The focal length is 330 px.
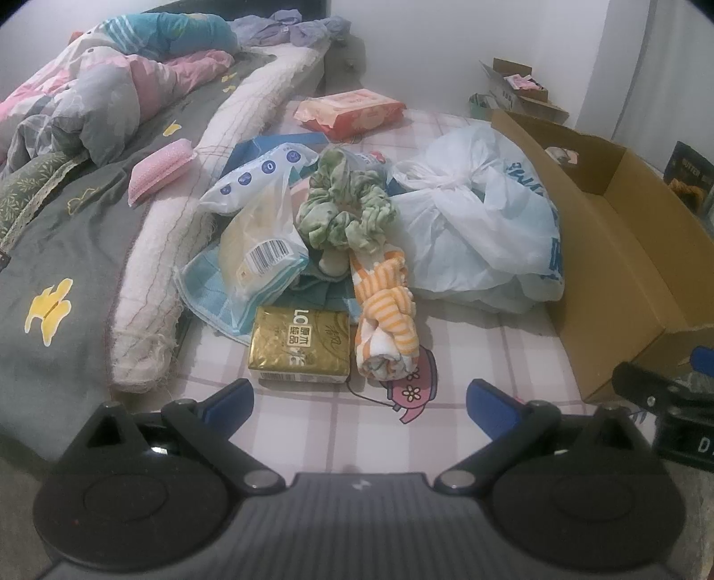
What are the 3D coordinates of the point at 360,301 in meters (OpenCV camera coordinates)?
(-0.001, -0.002, 0.260)

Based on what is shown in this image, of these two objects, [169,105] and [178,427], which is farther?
[169,105]

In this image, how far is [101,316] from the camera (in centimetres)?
20.0

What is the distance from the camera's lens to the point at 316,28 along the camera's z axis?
1.144m

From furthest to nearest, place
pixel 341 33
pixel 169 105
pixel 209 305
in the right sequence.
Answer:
pixel 341 33 → pixel 169 105 → pixel 209 305

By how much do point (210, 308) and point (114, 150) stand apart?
0.457 metres

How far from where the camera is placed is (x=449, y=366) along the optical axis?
26.9 centimetres

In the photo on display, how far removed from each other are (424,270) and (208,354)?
0.646ft

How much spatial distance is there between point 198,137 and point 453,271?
43.2 cm

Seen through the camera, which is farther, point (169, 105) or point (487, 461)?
point (169, 105)

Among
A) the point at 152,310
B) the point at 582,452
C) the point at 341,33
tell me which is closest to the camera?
the point at 582,452

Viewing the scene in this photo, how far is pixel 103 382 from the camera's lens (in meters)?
0.188

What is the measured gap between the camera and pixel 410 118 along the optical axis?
2.029 ft

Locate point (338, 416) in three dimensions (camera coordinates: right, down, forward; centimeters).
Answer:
(-1.7, 8.5, 23.9)

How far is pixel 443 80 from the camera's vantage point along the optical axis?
1647 millimetres

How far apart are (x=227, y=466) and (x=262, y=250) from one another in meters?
0.196

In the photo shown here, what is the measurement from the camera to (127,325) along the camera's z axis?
0.684ft

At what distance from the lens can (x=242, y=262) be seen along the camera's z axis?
0.244 meters

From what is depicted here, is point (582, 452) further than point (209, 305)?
No

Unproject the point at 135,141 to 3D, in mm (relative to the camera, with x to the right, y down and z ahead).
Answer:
(-442, -319, 479)

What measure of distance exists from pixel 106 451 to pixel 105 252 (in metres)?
0.271

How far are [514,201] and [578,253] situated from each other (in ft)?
0.265

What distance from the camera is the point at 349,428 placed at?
23.4cm
